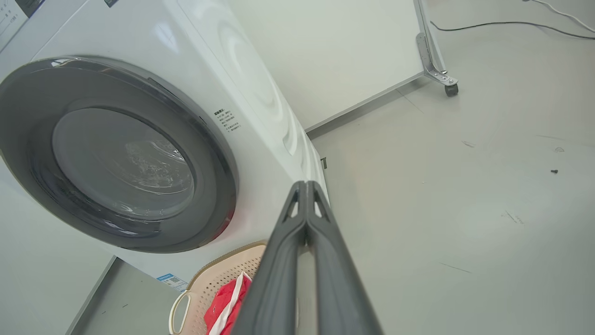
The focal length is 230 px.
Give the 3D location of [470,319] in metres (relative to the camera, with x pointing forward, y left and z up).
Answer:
(0.350, -0.282, -0.216)

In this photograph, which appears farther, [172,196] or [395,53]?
[395,53]

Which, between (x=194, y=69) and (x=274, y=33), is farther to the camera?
(x=274, y=33)

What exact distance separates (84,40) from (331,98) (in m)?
0.781

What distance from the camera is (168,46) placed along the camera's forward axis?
358mm

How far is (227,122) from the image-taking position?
0.444 metres

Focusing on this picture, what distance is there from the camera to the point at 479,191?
45.5cm

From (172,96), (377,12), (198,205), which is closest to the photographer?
(172,96)

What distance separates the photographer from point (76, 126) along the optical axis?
0.425 m

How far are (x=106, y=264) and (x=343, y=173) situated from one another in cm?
128.1

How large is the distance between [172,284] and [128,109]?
0.644 m

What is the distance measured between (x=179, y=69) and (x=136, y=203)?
382mm

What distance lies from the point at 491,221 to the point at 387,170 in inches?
11.75

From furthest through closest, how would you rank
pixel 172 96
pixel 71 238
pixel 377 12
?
1. pixel 71 238
2. pixel 377 12
3. pixel 172 96

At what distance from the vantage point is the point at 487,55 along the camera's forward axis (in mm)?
735

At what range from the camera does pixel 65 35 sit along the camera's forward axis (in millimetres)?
347

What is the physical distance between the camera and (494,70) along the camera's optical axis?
0.665 meters

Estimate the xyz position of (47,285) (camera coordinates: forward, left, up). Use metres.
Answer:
(0.908, 1.039, -0.423)

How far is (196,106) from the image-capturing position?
16.37 inches

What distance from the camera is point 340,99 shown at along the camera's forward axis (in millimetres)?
947

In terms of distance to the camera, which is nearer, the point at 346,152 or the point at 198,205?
the point at 198,205

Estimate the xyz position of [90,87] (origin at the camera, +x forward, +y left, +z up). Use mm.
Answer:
(360, 331, 159)

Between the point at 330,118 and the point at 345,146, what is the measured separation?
6.91 inches
